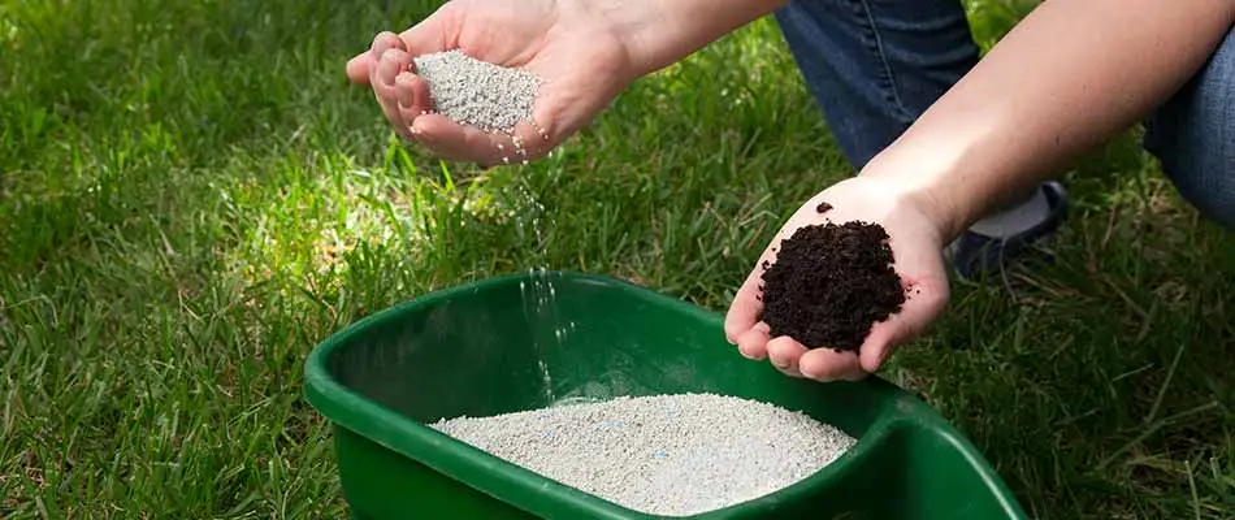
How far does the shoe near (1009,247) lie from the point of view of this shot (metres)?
About 2.585 metres
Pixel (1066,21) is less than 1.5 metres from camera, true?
No
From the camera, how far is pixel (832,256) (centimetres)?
About 192.6 centimetres
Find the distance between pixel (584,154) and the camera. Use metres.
About 2.800 metres
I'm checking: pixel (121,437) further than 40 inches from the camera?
Yes
